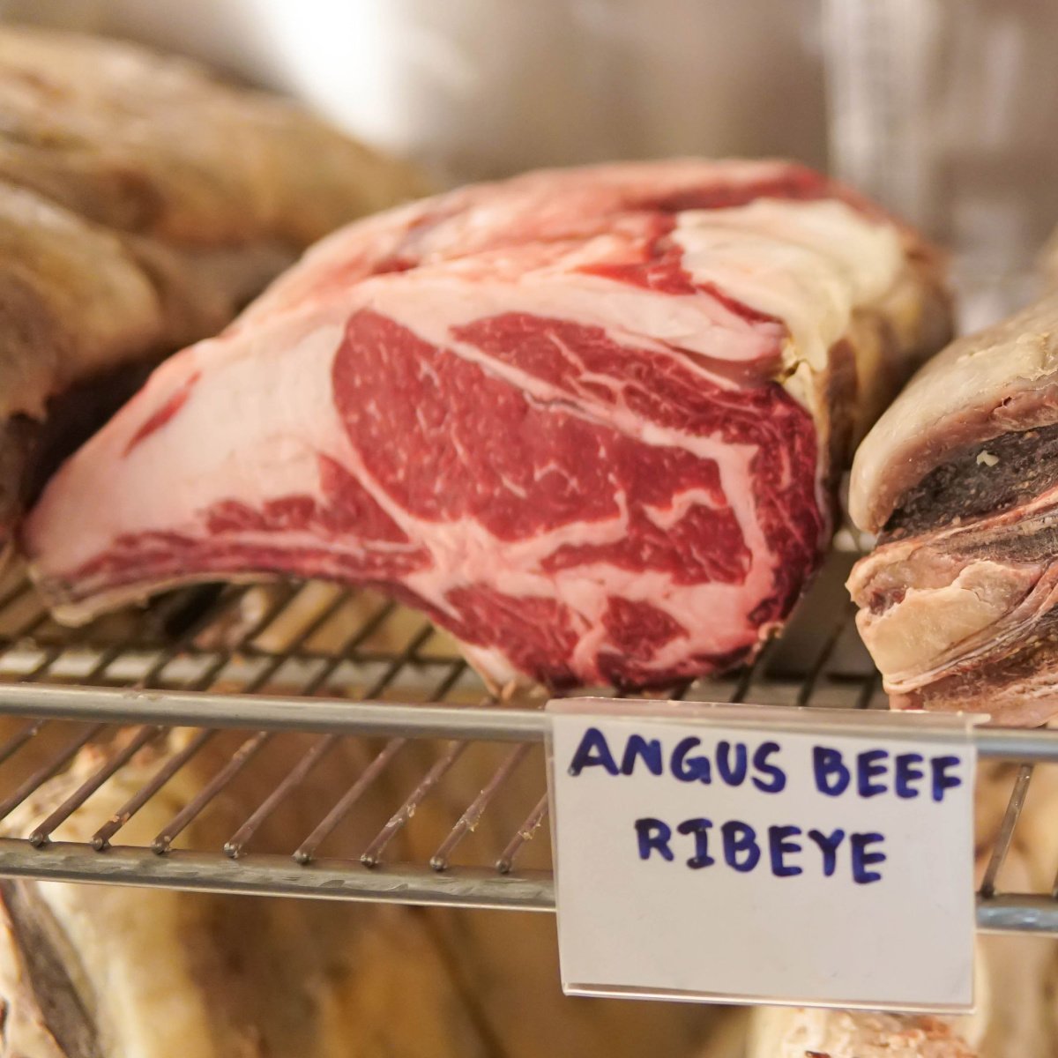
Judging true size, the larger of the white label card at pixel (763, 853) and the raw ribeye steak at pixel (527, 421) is the raw ribeye steak.
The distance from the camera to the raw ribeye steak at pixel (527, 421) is 19 in.
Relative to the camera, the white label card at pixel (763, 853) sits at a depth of 16 in.
